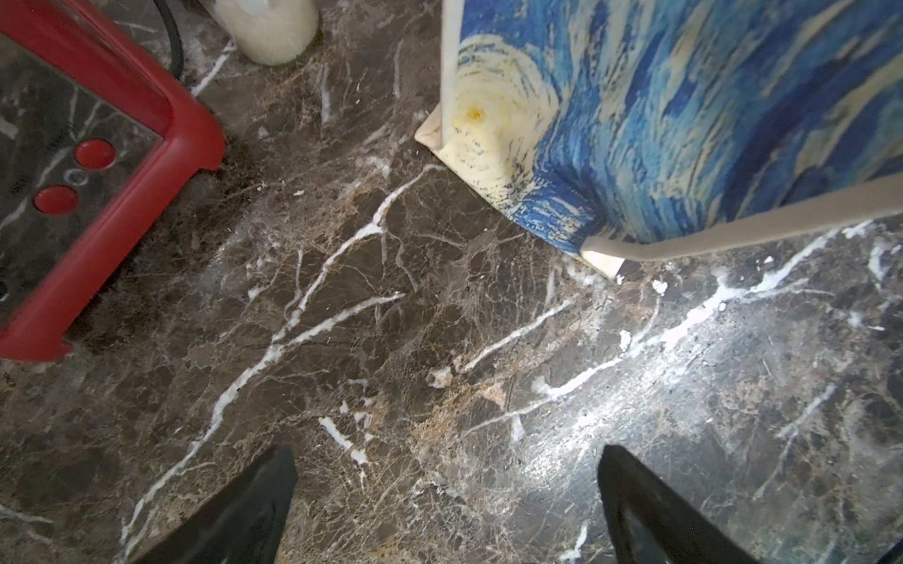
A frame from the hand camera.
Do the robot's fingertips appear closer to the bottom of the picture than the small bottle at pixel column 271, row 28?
Yes.

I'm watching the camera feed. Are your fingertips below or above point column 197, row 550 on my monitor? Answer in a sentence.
The fingertips appear above point column 197, row 550 in the picture.

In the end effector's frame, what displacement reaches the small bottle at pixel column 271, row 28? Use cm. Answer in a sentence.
In the tool frame, the offset from the fingertips to the small bottle at pixel column 271, row 28 is 11.3 cm to the left, 13.2 cm up and 18.6 cm forward.

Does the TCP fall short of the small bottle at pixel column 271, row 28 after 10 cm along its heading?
yes

